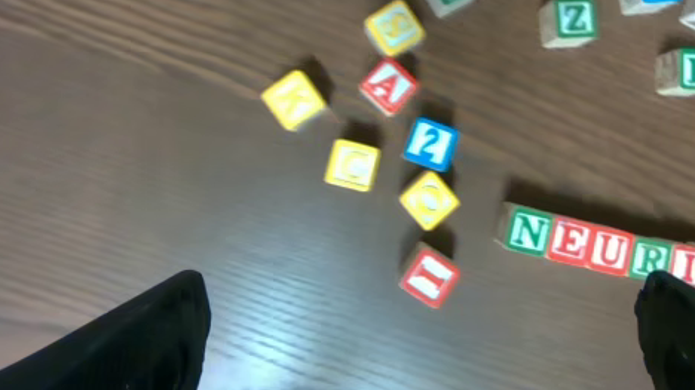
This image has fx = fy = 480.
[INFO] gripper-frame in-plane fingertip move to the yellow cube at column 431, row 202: 8 millimetres right, 115 millimetres down
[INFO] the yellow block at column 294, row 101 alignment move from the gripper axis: 82 millimetres left, 52 millimetres down
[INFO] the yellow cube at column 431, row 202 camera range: 326 millimetres
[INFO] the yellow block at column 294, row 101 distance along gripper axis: 224 millimetres
